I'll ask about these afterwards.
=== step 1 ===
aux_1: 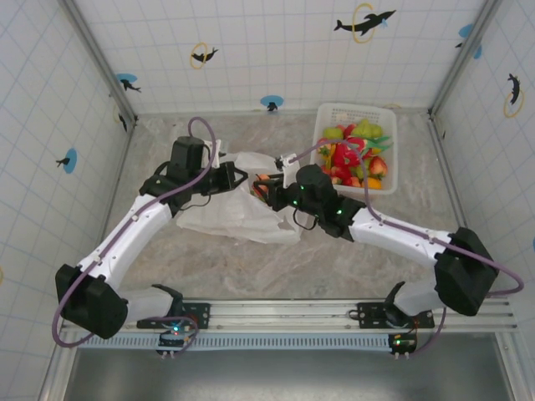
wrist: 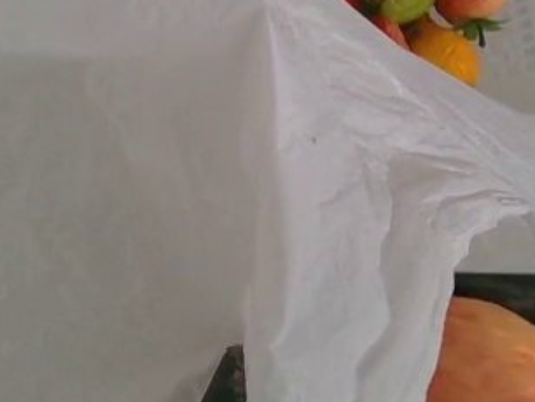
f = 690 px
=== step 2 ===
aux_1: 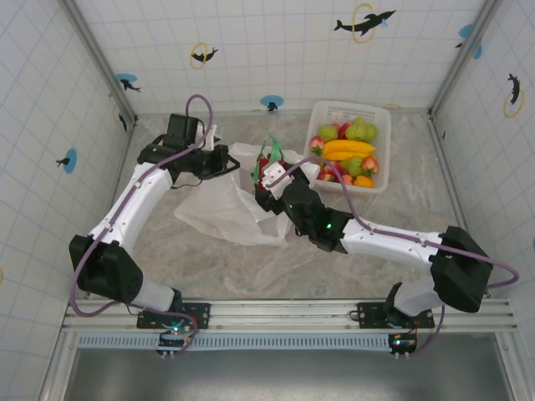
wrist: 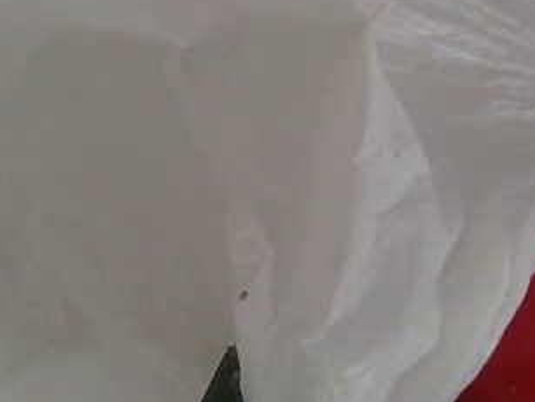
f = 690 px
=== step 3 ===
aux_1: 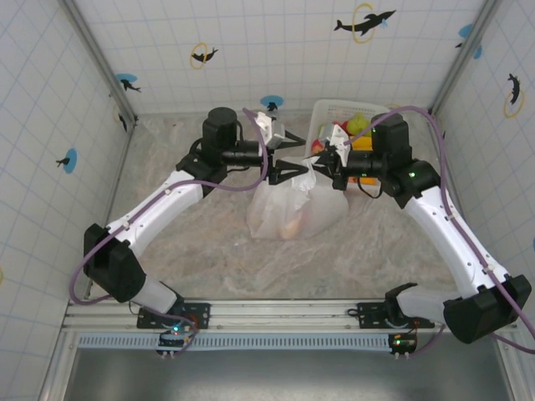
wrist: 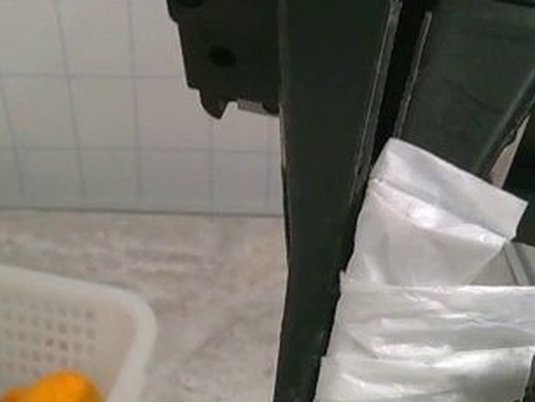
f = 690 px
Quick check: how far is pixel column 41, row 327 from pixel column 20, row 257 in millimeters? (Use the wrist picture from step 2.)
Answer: 31 mm
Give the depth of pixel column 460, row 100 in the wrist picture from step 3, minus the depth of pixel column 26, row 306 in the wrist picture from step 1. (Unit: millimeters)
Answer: -161 mm
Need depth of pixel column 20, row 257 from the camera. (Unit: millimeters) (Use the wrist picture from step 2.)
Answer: 286 mm
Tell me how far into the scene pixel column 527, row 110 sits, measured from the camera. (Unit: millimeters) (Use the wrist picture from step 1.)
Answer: 472 mm
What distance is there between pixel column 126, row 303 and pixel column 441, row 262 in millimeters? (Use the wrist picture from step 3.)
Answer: 370 mm
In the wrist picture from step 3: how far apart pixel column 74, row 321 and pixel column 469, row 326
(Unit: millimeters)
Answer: 398 mm
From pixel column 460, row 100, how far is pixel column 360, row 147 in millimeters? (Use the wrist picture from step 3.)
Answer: 17 mm
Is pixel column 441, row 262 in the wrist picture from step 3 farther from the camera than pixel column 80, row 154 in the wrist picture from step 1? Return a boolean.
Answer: false
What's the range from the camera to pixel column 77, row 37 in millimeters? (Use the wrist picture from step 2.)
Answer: 273 mm
